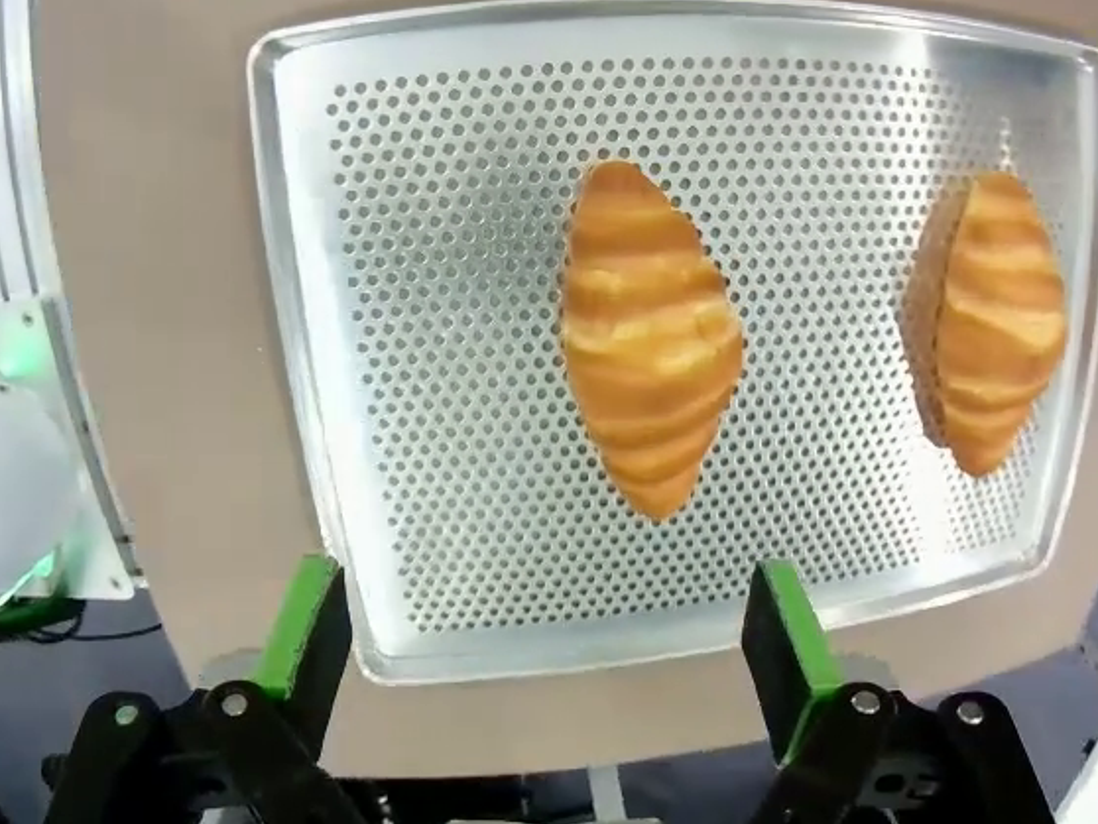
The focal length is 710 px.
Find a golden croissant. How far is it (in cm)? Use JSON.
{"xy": [652, 331], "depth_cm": 24.8}
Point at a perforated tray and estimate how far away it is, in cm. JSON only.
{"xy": [429, 138], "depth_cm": 26.6}
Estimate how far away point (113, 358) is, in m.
0.285
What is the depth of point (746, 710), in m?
0.380
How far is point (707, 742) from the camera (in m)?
0.388
